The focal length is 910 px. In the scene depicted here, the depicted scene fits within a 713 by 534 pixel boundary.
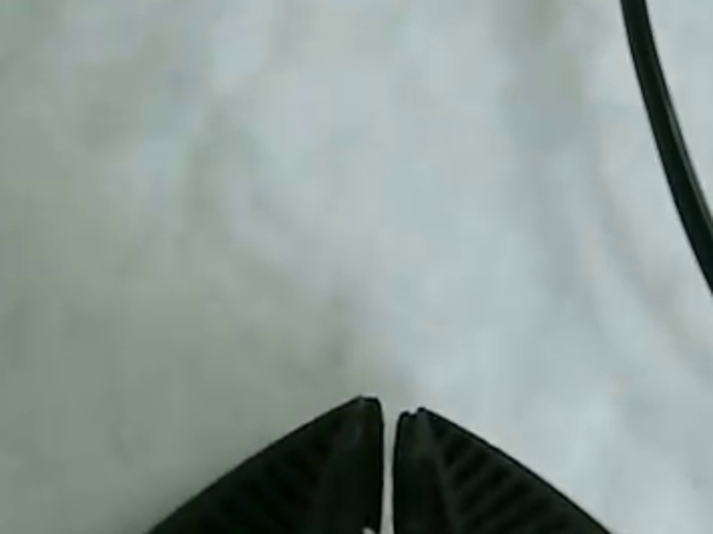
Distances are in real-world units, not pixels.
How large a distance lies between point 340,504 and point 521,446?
37mm

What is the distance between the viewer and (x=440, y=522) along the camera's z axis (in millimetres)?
106

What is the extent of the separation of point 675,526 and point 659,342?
0.092ft

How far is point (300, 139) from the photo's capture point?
143 millimetres

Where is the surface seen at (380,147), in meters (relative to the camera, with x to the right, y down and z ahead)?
(0.004, -0.019, 0.143)

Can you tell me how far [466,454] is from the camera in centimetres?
11.4

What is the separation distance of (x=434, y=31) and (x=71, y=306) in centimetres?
7.0

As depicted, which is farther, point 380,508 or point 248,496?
point 380,508

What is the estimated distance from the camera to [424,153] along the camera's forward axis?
0.467 feet

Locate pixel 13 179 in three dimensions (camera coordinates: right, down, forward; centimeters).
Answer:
(-5.2, -1.3, 14.4)

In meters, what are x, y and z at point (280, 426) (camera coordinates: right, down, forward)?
(-0.012, 0.024, 0.139)

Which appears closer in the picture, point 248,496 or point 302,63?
point 248,496

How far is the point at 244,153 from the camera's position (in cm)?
14.3

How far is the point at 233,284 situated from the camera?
141 mm

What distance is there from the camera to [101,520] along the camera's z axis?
5.42 inches

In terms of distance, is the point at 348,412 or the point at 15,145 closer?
the point at 348,412

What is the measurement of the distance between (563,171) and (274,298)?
0.161ft

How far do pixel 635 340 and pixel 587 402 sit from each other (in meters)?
0.01

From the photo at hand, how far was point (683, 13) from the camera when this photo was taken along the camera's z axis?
0.14 meters

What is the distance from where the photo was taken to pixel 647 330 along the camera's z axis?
0.454ft

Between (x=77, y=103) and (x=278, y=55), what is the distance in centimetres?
3.2
